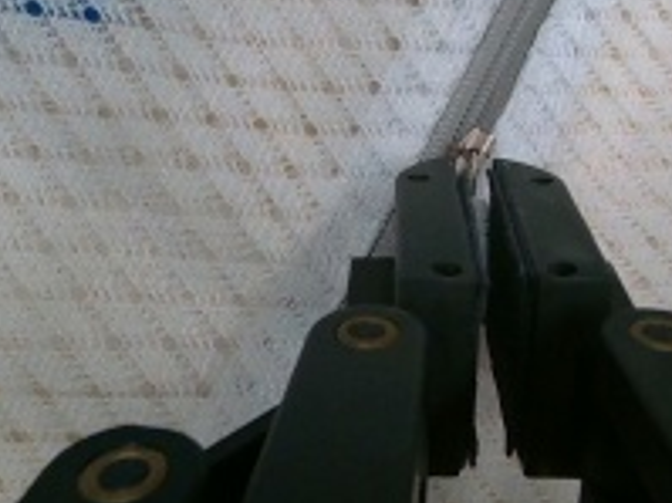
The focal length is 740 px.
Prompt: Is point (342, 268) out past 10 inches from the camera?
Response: nope

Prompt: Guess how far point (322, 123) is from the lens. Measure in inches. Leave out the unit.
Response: 5

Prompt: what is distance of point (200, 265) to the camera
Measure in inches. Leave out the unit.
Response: 5

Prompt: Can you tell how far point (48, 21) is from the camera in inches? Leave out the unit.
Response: 5

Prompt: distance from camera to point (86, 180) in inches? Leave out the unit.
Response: 5

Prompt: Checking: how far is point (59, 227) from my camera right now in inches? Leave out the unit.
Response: 5

